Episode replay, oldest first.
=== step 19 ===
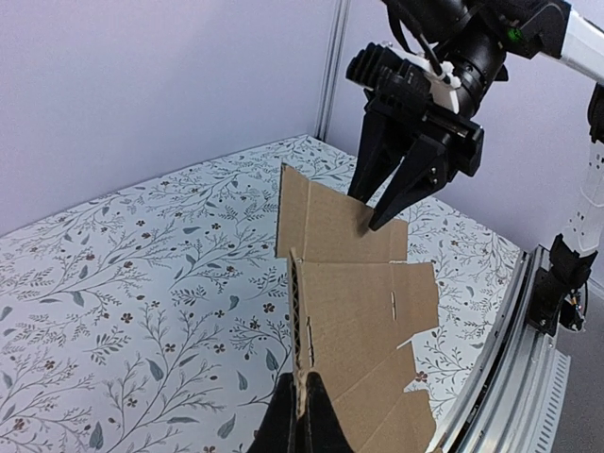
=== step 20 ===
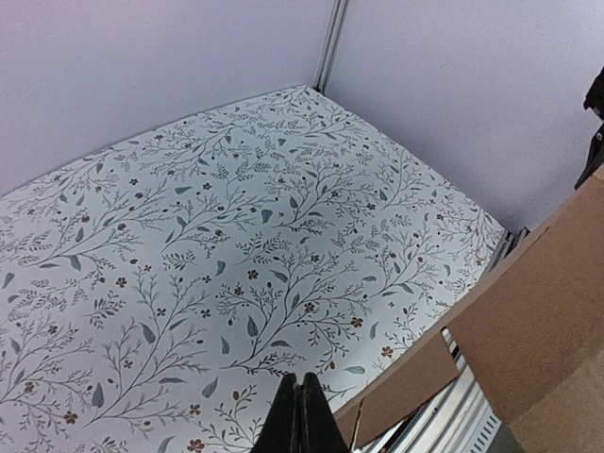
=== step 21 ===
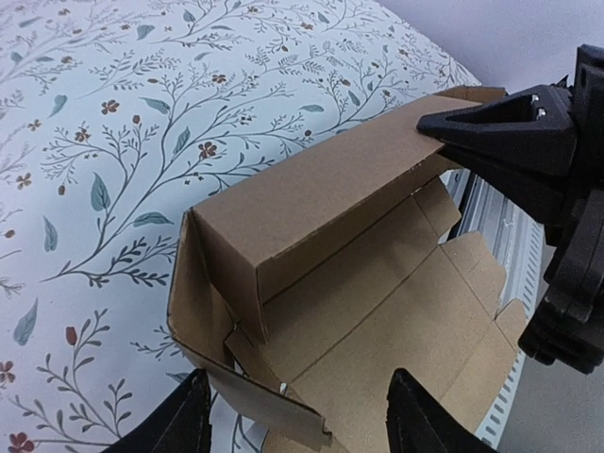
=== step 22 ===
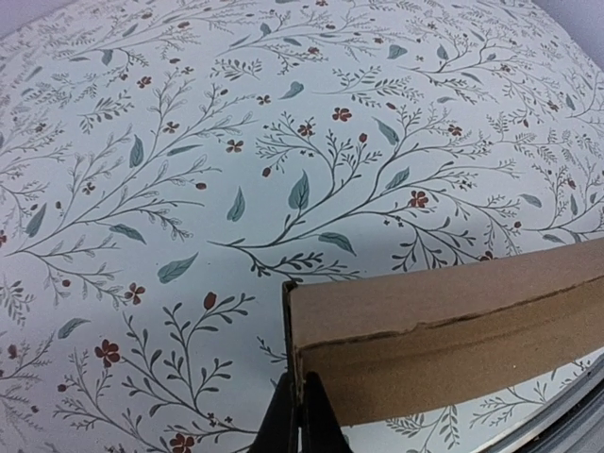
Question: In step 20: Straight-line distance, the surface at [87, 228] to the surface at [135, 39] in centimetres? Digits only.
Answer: 35.9

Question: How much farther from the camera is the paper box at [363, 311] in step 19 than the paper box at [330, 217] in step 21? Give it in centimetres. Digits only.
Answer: 13.6

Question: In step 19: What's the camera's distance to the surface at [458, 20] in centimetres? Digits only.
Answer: 19.6

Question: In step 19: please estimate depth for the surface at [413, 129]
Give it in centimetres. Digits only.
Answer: 21.5

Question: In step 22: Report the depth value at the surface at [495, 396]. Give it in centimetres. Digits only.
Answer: 17.0

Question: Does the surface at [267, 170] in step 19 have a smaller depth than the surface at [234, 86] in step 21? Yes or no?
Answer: No.

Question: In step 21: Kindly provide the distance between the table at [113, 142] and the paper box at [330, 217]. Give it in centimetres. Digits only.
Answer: 19.5

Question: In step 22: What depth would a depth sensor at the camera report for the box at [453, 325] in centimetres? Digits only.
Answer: 8.6

